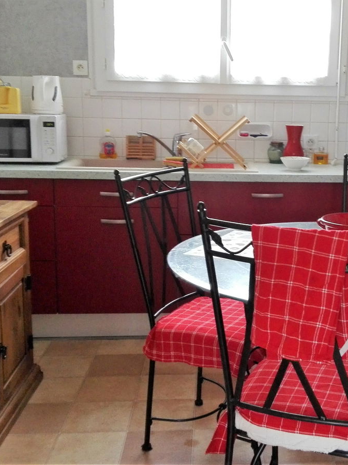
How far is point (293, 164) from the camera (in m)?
3.114
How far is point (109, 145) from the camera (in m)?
3.312
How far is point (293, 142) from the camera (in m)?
3.329
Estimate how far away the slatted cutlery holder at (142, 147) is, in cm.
340.1
